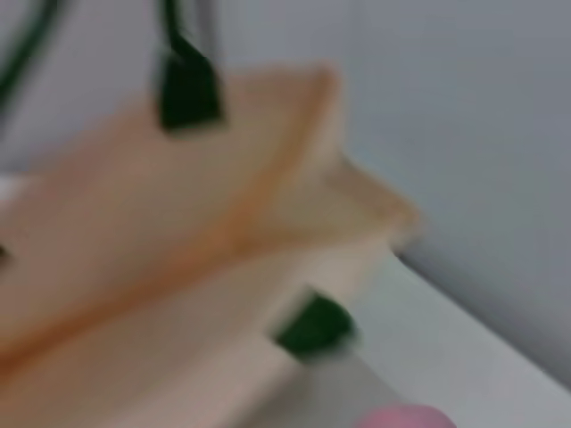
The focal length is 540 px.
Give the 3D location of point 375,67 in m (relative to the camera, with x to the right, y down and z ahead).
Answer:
(0.083, -0.147, 0.538)

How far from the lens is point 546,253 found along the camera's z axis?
41.9cm

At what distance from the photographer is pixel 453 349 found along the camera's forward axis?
0.427 m

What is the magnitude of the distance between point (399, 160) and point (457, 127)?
92 mm

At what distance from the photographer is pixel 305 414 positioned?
0.382 metres

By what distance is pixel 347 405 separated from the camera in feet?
1.272

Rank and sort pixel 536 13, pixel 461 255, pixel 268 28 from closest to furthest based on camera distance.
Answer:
pixel 536 13, pixel 461 255, pixel 268 28

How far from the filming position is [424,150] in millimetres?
508

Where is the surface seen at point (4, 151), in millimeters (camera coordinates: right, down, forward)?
(-475, -106, 904)

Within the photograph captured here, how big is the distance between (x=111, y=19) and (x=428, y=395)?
780 mm

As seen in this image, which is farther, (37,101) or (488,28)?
(37,101)

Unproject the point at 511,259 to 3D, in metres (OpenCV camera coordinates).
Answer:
(0.182, 0.037, 0.449)

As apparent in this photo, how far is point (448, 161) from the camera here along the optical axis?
19.05 inches

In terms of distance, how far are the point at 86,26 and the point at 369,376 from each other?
74.9 centimetres

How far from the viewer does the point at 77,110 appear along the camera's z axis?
92.7 cm

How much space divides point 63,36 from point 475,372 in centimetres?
79.7

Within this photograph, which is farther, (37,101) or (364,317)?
(37,101)

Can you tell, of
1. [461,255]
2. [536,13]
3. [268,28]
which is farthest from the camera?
[268,28]

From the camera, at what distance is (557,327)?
43.3 cm

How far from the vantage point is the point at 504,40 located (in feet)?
1.300

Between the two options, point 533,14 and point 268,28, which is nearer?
point 533,14

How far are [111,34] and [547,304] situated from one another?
2.561ft

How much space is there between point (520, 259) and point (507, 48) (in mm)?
166
